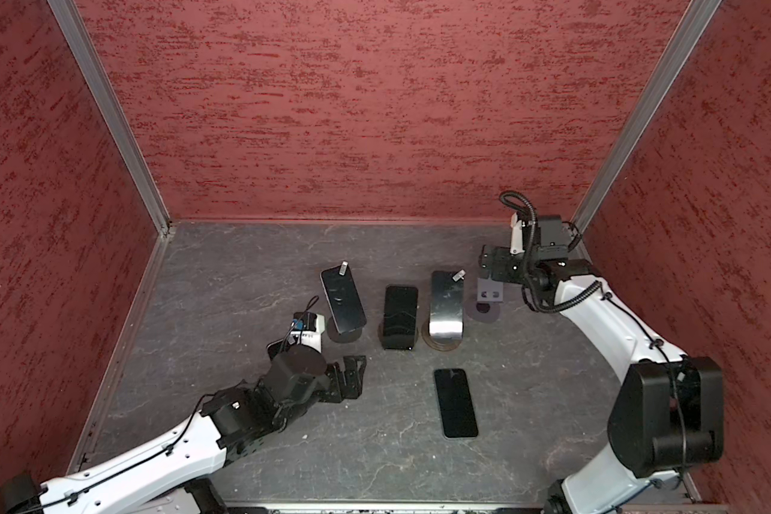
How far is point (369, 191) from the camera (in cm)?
117.7
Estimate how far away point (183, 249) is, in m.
1.181
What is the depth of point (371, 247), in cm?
118.6
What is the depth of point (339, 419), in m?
0.884
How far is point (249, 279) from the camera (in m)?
1.110
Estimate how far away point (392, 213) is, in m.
1.247
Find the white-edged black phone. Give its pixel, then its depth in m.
(459, 420), 0.873 m
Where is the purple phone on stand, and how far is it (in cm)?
(342, 292), 96.2 cm
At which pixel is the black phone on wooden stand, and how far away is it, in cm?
(400, 310), 94.4 cm
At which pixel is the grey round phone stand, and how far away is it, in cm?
(333, 332), 95.3 cm
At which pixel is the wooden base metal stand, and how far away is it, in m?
(444, 342), 0.986 m
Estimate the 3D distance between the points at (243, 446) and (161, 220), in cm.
87.8
